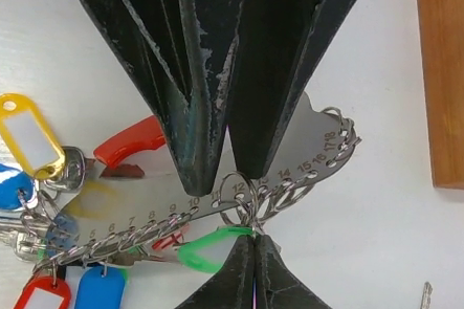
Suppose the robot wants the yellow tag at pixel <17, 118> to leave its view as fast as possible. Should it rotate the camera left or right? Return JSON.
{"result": "right"}
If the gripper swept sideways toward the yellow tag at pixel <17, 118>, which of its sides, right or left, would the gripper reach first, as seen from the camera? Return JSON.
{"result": "right"}
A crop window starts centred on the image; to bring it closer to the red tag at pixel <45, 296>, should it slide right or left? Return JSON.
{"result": "left"}
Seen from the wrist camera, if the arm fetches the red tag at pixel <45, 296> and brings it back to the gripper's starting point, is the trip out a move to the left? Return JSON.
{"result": "yes"}
